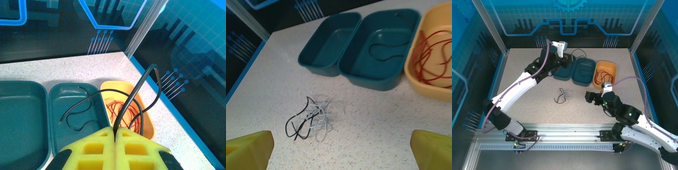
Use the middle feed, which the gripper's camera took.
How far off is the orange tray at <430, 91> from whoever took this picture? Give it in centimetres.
25.2
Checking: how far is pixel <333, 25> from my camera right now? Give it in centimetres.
53.8
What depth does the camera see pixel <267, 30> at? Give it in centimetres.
83.8
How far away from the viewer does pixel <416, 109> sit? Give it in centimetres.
29.2
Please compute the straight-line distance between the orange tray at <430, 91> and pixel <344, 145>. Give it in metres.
0.208
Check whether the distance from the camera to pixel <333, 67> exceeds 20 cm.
Yes
